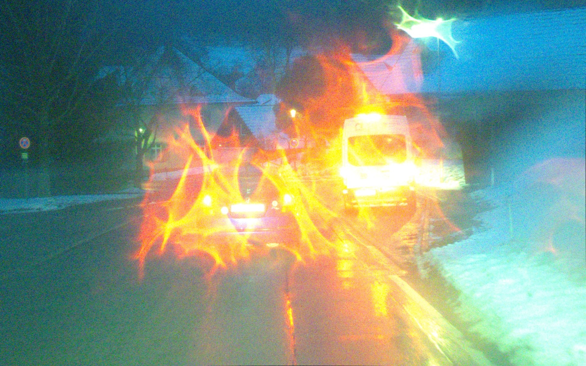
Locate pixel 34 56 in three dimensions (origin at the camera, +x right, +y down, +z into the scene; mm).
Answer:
(-8957, -4256, 36473)

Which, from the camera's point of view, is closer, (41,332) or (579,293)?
(579,293)

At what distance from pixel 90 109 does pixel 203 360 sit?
3791 centimetres

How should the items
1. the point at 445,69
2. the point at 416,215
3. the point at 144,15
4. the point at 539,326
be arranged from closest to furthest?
the point at 539,326, the point at 416,215, the point at 144,15, the point at 445,69

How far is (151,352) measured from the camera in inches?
342

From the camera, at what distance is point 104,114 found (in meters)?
51.5

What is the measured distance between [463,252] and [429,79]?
56.7 m

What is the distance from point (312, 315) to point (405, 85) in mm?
63577

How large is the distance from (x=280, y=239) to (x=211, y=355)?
7.88 meters

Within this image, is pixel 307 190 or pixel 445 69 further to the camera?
pixel 445 69

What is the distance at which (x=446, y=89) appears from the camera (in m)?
69.6

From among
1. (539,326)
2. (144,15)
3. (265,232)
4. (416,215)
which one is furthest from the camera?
(144,15)

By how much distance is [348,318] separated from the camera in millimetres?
10265

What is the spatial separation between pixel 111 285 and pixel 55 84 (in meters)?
27.4

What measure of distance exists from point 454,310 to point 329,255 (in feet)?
23.2

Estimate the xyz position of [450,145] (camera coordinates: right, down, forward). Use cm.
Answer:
(1046, -220, 6845)

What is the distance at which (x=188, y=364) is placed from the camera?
807 centimetres

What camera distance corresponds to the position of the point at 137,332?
9.76 m

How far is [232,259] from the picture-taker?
16398 millimetres

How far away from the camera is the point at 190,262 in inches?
645

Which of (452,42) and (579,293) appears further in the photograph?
(452,42)

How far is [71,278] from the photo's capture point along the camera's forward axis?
15.7m

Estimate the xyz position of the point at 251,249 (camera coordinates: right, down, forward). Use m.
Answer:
(-0.62, 1.10, 16.32)
